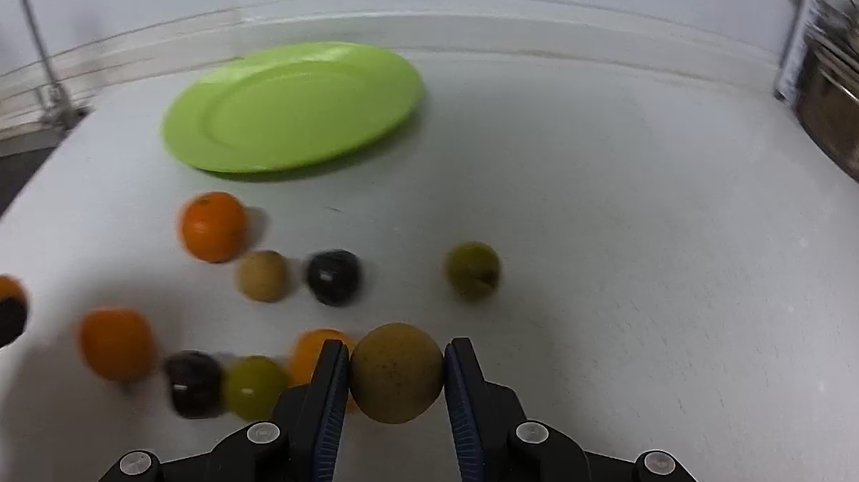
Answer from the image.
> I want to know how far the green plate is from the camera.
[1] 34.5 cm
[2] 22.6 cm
1
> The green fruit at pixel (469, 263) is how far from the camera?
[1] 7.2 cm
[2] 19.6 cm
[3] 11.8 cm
2
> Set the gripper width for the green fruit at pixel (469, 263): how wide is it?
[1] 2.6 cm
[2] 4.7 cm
1
